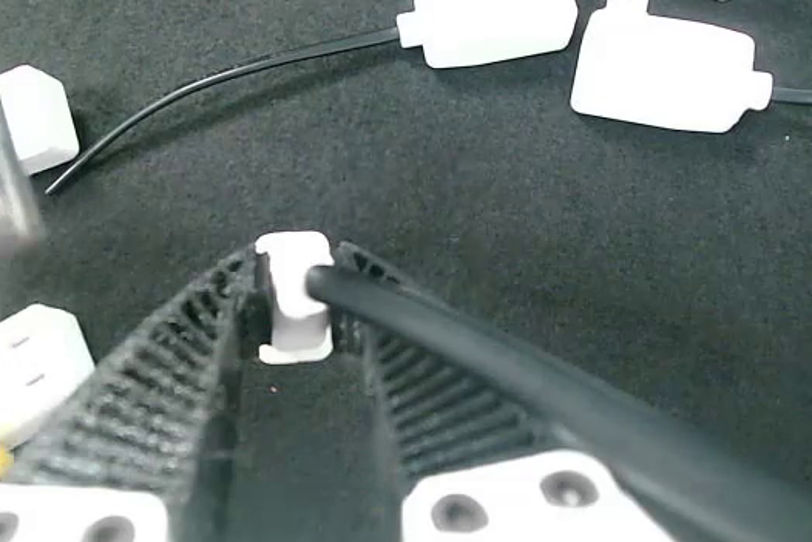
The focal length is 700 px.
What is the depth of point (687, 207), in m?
0.21
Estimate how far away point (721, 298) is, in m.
0.20
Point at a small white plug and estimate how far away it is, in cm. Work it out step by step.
Pixel: (290, 315)
Edges: (293, 232), (297, 362)
Apparent size = sqrt((297 - 293)**2 + (362 - 232)**2) = 130 px
Real size ~ 2.4 cm
Depth = focal length * real size / apparent size = 700 * 2.4 / 130 = 12.9 cm
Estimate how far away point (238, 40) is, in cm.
24.8
